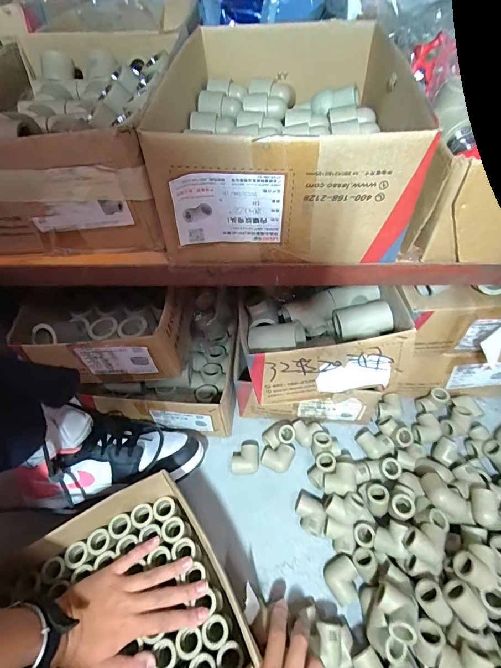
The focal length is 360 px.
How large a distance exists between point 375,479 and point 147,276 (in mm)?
418

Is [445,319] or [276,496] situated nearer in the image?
[445,319]

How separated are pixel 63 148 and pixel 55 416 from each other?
0.326m

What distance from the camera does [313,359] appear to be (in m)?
0.414

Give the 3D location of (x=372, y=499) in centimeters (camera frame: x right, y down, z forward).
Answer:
(16.5, 22.3, 48.3)

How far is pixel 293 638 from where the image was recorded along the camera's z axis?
0.360m

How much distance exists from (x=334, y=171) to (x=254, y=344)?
241 millimetres

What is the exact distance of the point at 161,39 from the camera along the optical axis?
0.476 meters

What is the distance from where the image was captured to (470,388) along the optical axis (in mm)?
587

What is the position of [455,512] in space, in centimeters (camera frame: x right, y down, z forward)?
(25.2, 22.0, 44.1)

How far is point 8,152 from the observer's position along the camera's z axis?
27.3cm

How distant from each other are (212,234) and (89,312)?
307mm

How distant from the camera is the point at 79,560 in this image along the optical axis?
433 millimetres

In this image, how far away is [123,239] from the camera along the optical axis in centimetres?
36.1

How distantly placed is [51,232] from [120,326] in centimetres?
19.3

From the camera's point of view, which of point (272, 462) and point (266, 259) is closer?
point (266, 259)

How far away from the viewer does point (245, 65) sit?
47.0 cm

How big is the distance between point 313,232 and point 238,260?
0.076 metres

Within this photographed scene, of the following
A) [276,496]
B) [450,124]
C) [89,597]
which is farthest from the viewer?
[276,496]

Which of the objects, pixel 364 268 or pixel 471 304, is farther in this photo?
pixel 471 304

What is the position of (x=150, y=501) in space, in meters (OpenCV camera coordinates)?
(-0.129, 0.215, 0.460)

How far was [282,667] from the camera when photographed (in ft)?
1.132

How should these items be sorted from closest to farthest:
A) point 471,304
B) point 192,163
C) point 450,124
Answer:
1. point 192,163
2. point 450,124
3. point 471,304
